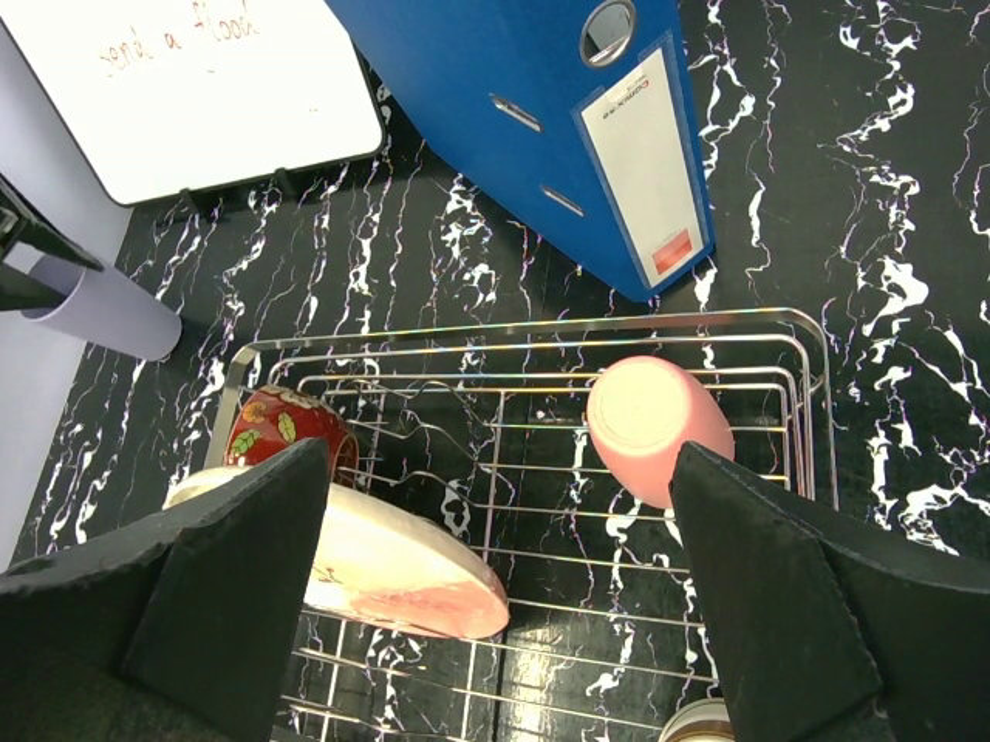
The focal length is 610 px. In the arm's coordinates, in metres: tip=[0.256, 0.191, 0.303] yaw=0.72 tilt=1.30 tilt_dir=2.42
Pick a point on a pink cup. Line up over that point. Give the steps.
Pink cup: pixel (647, 405)
Going straight down, the gripper lands at: (683, 564)
Error right in the picture ≈ 0.012 m, after correcting for the viewing angle (in raw pixels, the point is left of the landing spot)
Error up in the picture ≈ 0.062 m
Picture right, in the arm's axes = (cos(yaw), sin(yaw)) = (cos(0.72), sin(0.72)) = (0.752, 0.659)
Picture up, in the arm's axes = (-sin(yaw), cos(yaw)) = (-0.659, 0.752)
Move = error right · picture right + error up · picture up = 0.012 · (0.752, 0.659) + 0.062 · (-0.659, 0.752) = (-0.032, 0.055) m
New position = tip + move = (0.256, 0.191) + (-0.032, 0.055) = (0.224, 0.246) m
Length of the move = √((-0.032)² + 0.055²) = 0.064 m
Already lined up (within 0.02 m)? 0.064 ≥ 0.02, so no
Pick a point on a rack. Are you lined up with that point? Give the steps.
Rack: pixel (466, 416)
Going straight down, the gripper lands at: (683, 564)
Error right in the picture ≈ -0.156 m
Error up in the picture ≈ 0.122 m
Picture right, in the arm's axes = (cos(yaw), sin(yaw)) = (cos(0.72), sin(0.72)) = (0.752, 0.659)
Picture up, in the arm's axes = (-sin(yaw), cos(yaw)) = (-0.659, 0.752)
Move = error right · picture right + error up · picture up = -0.156 · (0.752, 0.659) + 0.122 · (-0.659, 0.752) = (-0.198, -0.011) m
New position = tip + move = (0.256, 0.191) + (-0.198, -0.011) = (0.058, 0.180) m
Length of the move = √((-0.198)² + (-0.011)²) = 0.198 m
Lined up (within 0.02 m)? 0.198 ≥ 0.02, so no
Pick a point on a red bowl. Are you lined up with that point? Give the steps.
Red bowl: pixel (280, 416)
Going straight down, the gripper lands at: (683, 564)
Error right in the picture ≈ -0.233 m
Error up in the picture ≈ 0.095 m
Picture right, in the arm's axes = (cos(yaw), sin(yaw)) = (cos(0.72), sin(0.72)) = (0.752, 0.659)
Picture up, in the arm's axes = (-sin(yaw), cos(yaw)) = (-0.659, 0.752)
Move = error right · picture right + error up · picture up = -0.233 · (0.752, 0.659) + 0.095 · (-0.659, 0.752) = (-0.238, -0.082) m
New position = tip + move = (0.256, 0.191) + (-0.238, -0.082) = (0.018, 0.109) m
Length of the move = √((-0.238)² + (-0.082)²) = 0.252 m
Lined up (within 0.02 m)? 0.252 ≥ 0.02, so no
